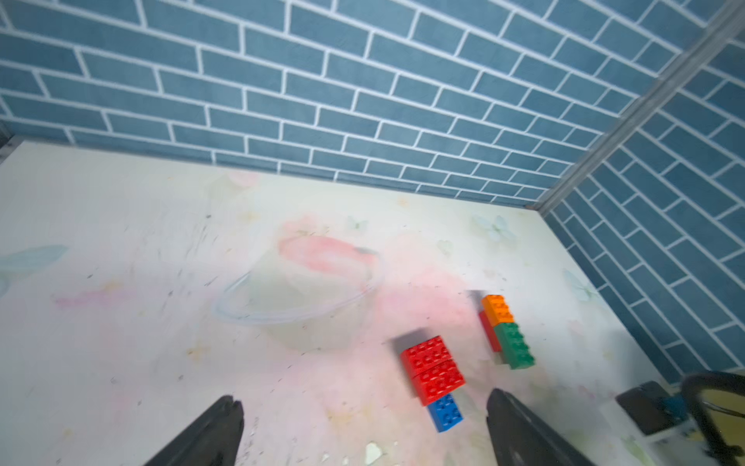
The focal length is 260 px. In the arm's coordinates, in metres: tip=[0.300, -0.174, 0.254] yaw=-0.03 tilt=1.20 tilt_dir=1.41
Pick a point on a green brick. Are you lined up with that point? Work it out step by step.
Green brick: at (516, 352)
Where the gripper would land if it went straight down: (290, 457)
Gap right in the picture ≈ 0.301 m
Gap up in the picture ≈ 0.118 m
Picture right, in the arm's axes = (cos(yaw), sin(yaw)) = (cos(-0.03), sin(-0.03)) = (1.000, -0.030)
Picture up, in the arm's axes = (-sin(yaw), cos(yaw)) = (0.030, 1.000)
Move = gap right * picture right + gap up * picture up = 0.301 * (1.000, -0.030) + 0.118 * (0.030, 1.000) = (0.305, 0.109) m
New position = tip + move = (0.300, -0.174) + (0.305, 0.109) = (0.605, -0.065) m
Length of the move = sqrt(0.305^2 + 0.109^2) = 0.324 m
Lined up (within 0.02 m)? 0.324 >= 0.02, so no
